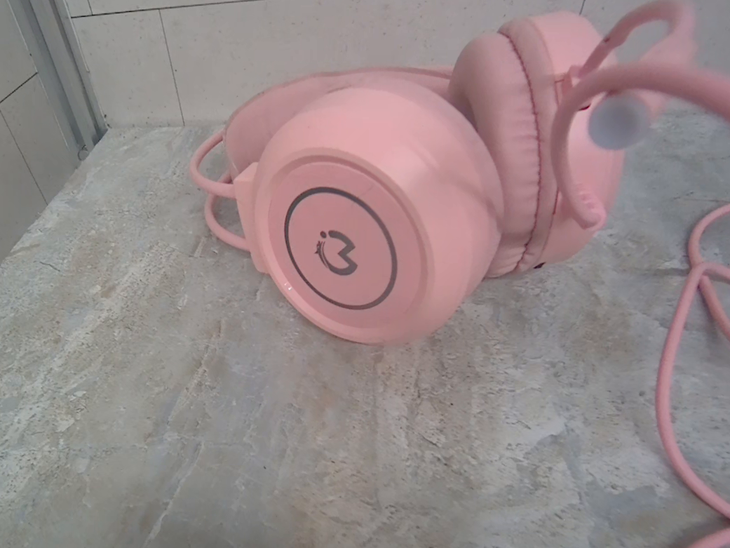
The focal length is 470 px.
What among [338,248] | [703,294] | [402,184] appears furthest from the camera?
[703,294]

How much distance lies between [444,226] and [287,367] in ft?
0.315

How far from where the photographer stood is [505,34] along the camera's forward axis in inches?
9.06

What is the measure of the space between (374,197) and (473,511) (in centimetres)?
11.2

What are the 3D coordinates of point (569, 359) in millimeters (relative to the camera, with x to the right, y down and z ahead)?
(86, 37, 230)

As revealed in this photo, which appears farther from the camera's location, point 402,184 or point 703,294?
point 703,294

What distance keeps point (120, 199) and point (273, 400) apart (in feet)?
0.679

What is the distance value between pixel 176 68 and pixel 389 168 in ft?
1.099

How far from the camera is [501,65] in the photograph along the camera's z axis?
0.716 ft

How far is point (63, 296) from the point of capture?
248 millimetres

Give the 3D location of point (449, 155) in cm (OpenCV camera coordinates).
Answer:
(2.5, -3.5, 17.3)

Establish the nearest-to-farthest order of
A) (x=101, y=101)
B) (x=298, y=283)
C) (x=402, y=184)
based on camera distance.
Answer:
1. (x=402, y=184)
2. (x=298, y=283)
3. (x=101, y=101)

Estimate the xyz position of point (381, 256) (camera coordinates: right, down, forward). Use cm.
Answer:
(0.4, -0.5, 18.7)

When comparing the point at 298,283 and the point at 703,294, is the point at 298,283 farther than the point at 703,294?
No

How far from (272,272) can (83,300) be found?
122mm

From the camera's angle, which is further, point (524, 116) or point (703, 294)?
point (703, 294)

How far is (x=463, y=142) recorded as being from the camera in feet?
0.590

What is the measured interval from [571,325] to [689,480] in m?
0.075

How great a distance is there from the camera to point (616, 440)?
0.660 ft

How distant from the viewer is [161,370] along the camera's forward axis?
0.213 meters

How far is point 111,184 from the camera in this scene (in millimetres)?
335

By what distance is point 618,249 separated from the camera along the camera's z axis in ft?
0.938

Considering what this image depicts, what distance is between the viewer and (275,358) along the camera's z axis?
223 mm
